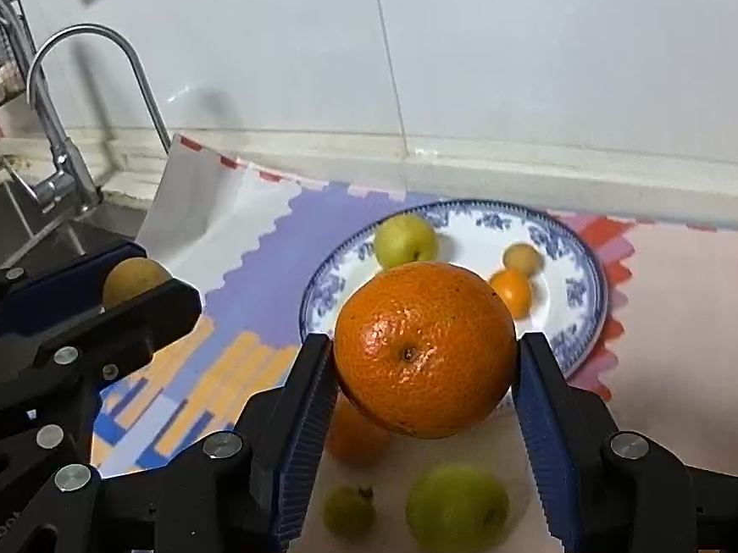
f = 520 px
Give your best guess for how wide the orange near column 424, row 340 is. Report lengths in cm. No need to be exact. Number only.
4
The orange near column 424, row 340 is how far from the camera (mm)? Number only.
103
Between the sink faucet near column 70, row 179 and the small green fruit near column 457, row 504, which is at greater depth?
sink faucet
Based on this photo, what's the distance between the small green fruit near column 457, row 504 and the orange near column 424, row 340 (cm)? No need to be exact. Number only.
15
